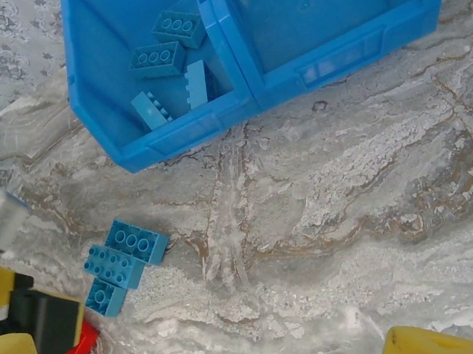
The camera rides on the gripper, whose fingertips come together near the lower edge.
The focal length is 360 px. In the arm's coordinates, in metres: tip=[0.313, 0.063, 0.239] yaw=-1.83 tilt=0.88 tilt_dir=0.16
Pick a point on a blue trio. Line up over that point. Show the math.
Blue trio: at (123, 264)
Going straight down, the gripper lands at: (333, 337)
Gap right in the image ≈ -0.195 m
Gap up in the image ≈ 0.075 m
Image right, in the arm's axes = (cos(yaw), sin(yaw)) = (cos(-1.83), sin(-1.83)) = (-0.256, -0.967)
Image up, in the arm's axes = (-sin(yaw), cos(yaw)) = (0.967, -0.256)
Move = gap right * image right + gap up * image up = -0.195 * (-0.256, -0.967) + 0.075 * (0.967, -0.256) = (0.122, 0.169) m
Target = tip + move = (0.313, 0.063) + (0.122, 0.169) = (0.435, 0.232) m
Distance to move = sqrt(0.122^2 + 0.169^2) = 0.208 m
Lined up before moving (within 0.02 m)? 0.208 >= 0.02, so no
